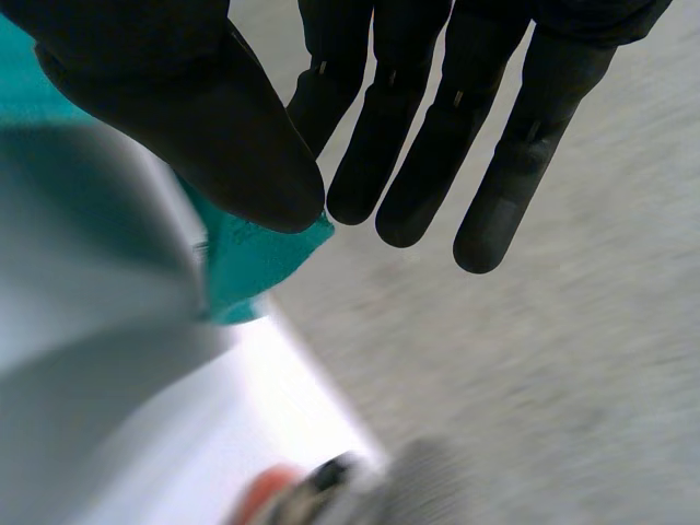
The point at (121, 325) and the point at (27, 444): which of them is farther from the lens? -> The point at (121, 325).
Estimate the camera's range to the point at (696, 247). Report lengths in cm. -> 50.6 centimetres.
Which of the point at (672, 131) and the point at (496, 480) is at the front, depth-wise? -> The point at (672, 131).
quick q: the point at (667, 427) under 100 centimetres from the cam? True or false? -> True.
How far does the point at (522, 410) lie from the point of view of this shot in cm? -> 57.1 centimetres.
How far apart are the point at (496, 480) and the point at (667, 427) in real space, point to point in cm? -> 22.8 centimetres.
